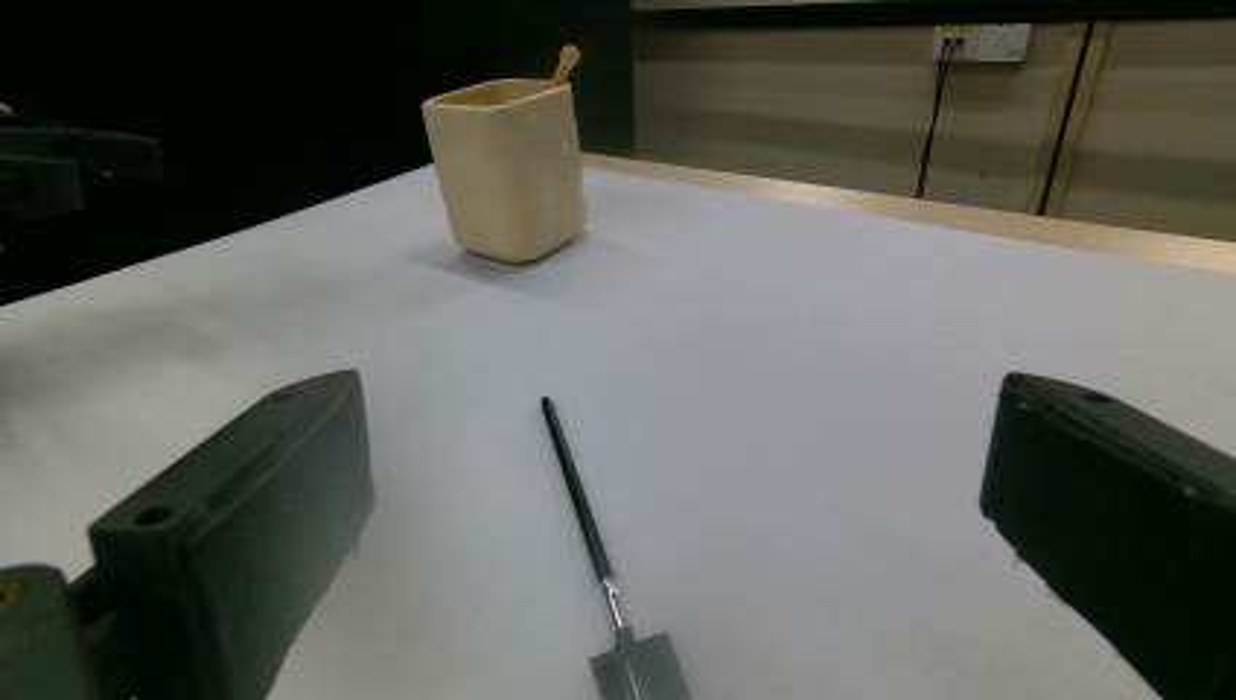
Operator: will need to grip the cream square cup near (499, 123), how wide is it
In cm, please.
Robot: I'd put it at 9.7 cm.
